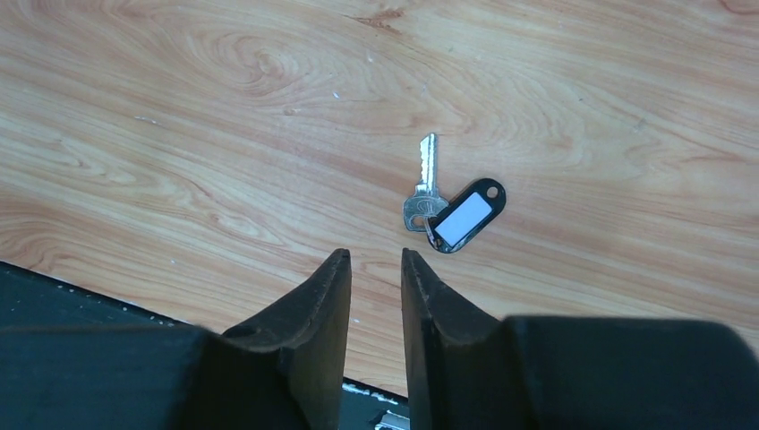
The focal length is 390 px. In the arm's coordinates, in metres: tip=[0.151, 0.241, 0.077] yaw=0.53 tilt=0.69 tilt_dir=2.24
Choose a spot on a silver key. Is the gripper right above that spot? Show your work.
Silver key: pixel (425, 203)
Spot straight below the gripper: (379, 222)
Offset right in the image ≈ 0.025 m
Offset up in the image ≈ 0.011 m
Image right, in the arm's axes = (cos(yaw), sin(yaw)) = (cos(0.53), sin(0.53)) = (0.863, 0.506)
Image up, in the arm's axes = (-sin(yaw), cos(yaw)) = (-0.506, 0.863)
Move = offset right × image right + offset up × image up = 0.025 × (0.863, 0.506) + 0.011 × (-0.506, 0.863) = (0.016, 0.022) m
New position = tip + move = (0.151, 0.241) + (0.016, 0.022) = (0.167, 0.263) m
Distance to move = √(0.016² + 0.022²) = 0.027 m
Lined up (within 0.02 m)? 0.027 ≥ 0.02, so no
